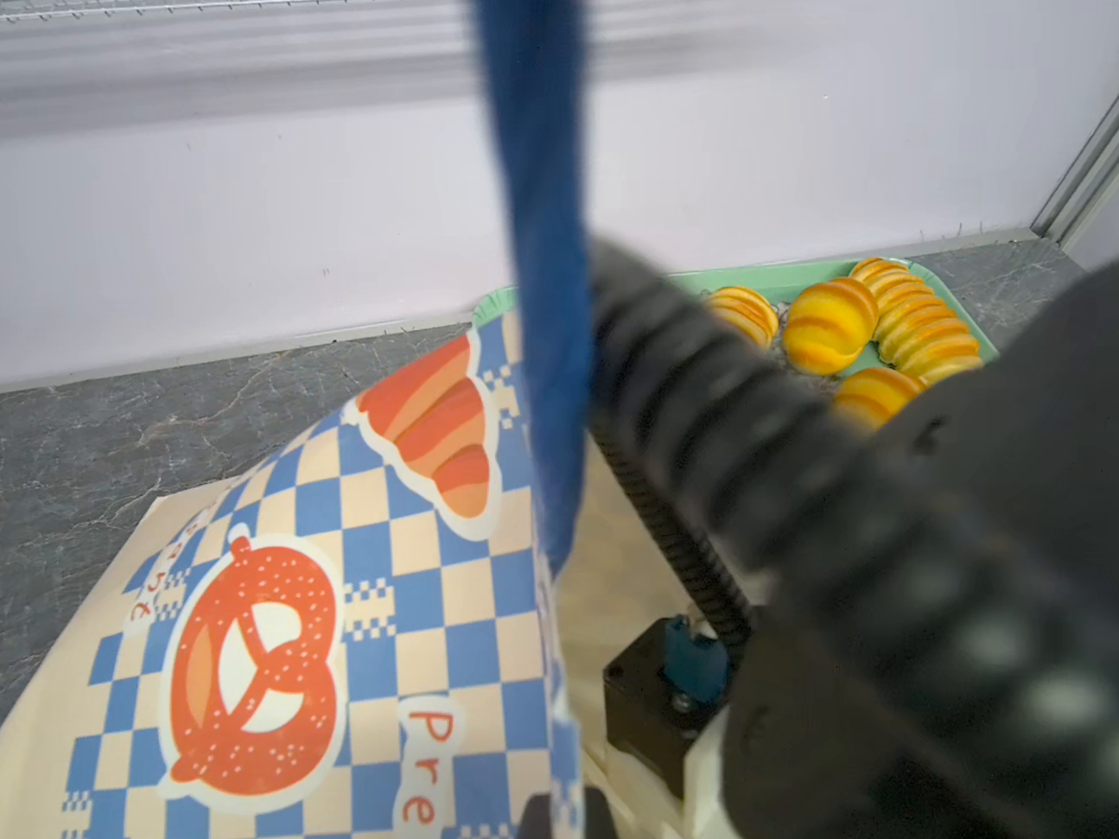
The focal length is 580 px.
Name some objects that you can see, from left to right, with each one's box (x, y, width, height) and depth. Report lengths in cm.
- green tray: [474, 259, 524, 119], 57.5 cm
- yellow bread roll: [705, 286, 74, 63], 49.2 cm
- yellow bread roll: [785, 277, 92, 97], 47.3 cm
- yellow bread roll: [876, 296, 79, 68], 49.2 cm
- yellow bread roll: [879, 312, 90, 55], 49.3 cm
- yellow bread roll: [899, 333, 80, 43], 47.1 cm

